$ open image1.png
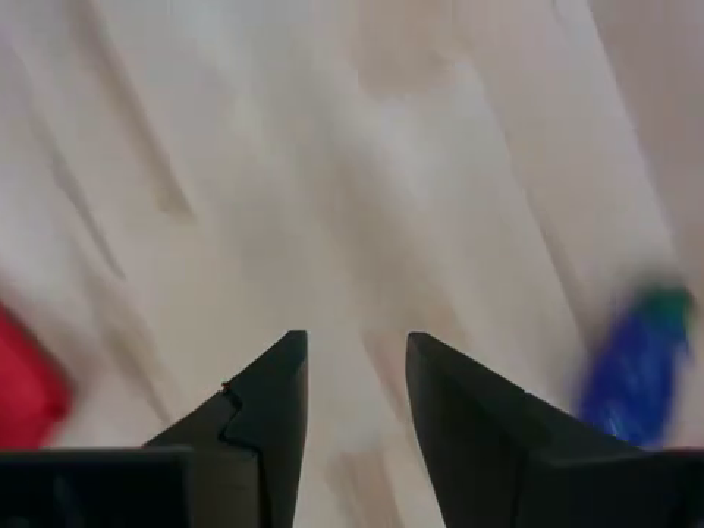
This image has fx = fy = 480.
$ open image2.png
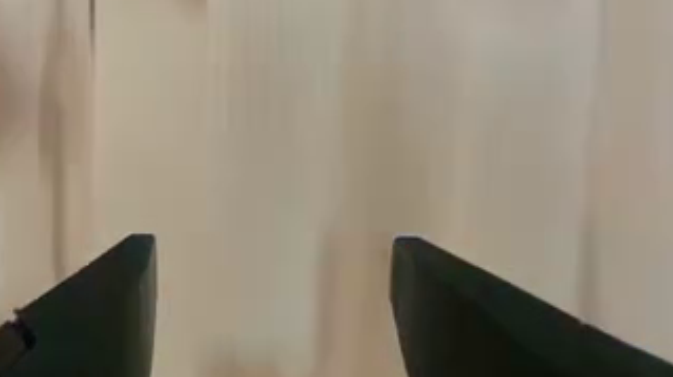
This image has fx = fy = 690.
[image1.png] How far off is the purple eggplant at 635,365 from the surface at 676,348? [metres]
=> 0.018 m
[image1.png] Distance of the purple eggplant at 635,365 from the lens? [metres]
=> I'd estimate 0.190 m.
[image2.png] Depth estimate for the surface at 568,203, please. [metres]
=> 0.252 m, roughly.
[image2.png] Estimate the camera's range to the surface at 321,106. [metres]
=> About 0.251 m from the camera.
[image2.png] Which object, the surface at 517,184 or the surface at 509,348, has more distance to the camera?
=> The surface at 517,184.
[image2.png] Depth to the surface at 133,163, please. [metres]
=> I'd say 0.256 m.
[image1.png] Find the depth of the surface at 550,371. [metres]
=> Roughly 0.219 m from the viewpoint.
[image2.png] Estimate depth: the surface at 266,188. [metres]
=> 0.255 m.
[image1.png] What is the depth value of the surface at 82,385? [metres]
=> 0.220 m from the camera.
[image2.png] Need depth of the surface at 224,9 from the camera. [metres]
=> Depth: 0.248 m.
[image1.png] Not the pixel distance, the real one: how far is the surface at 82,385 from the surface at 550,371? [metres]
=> It's about 0.220 m.
